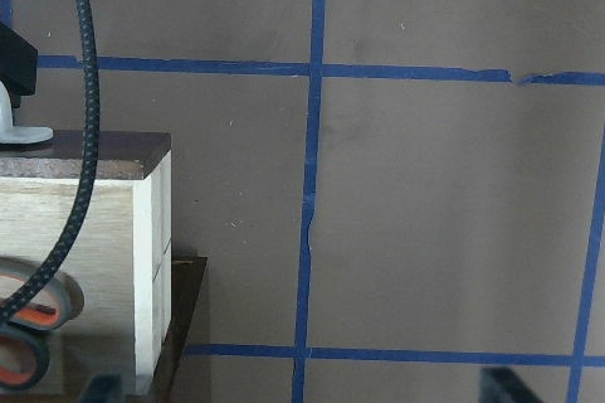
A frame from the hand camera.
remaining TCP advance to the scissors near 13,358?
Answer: approx. 6.7 inches
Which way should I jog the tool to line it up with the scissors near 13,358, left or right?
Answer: left
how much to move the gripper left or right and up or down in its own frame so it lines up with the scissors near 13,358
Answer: 6.0 inches left, 2.7 inches down
